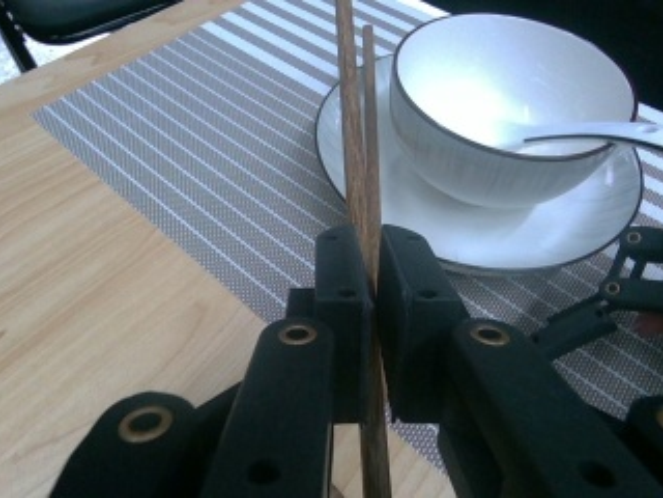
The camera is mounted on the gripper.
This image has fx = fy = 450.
(1) Tell me the distance from the camera to the point at 601,289.
Solution: 18.2 cm
(2) Tell me the distance from the camera to the white bowl at 496,102.
Solution: 25.2 cm
(3) Tell me the distance from the camera to the white plate at 508,235.
Solution: 24.2 cm
(4) Tell me the distance from the camera to the white spoon at 612,131.
Solution: 18.7 cm
(5) Tell me the distance from the camera to the point at 5,179.
Solution: 26.6 cm
